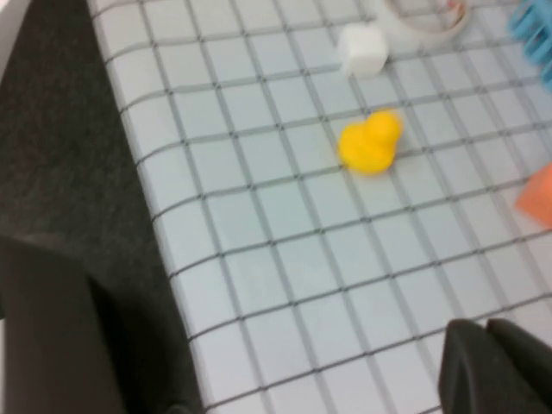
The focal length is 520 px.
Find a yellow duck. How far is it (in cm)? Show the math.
Position in the image: (366, 146)
Edges: (359, 171), (378, 111)
Apparent span = √((378 - 359)² + (171 - 111)²) = 63 px
Real span ≈ 4.9 cm
Depth = focal length · real span / apparent span = 520 · 4.9 / 63 = 40.4 cm
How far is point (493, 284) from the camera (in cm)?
41.5
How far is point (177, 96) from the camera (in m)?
0.423
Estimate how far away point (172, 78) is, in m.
0.428
